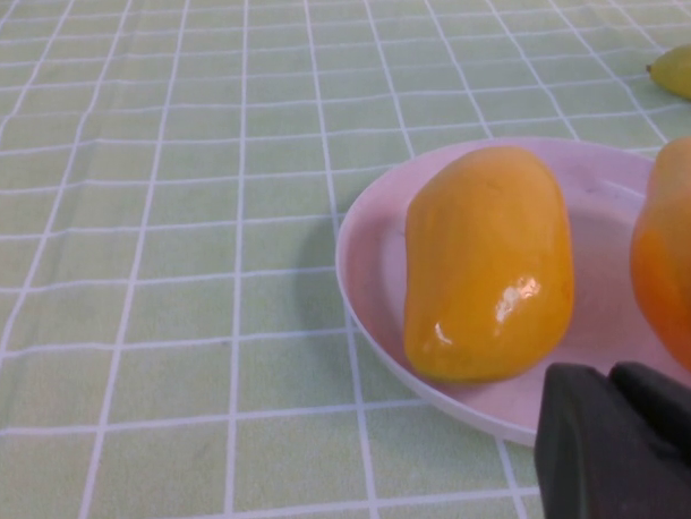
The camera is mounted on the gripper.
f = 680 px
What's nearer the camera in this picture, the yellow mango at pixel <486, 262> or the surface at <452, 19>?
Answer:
the yellow mango at pixel <486, 262>
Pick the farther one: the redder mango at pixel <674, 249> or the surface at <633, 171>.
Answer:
the surface at <633, 171>
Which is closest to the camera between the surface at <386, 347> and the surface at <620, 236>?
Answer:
the surface at <386, 347>
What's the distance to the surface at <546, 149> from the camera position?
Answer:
14.0 inches
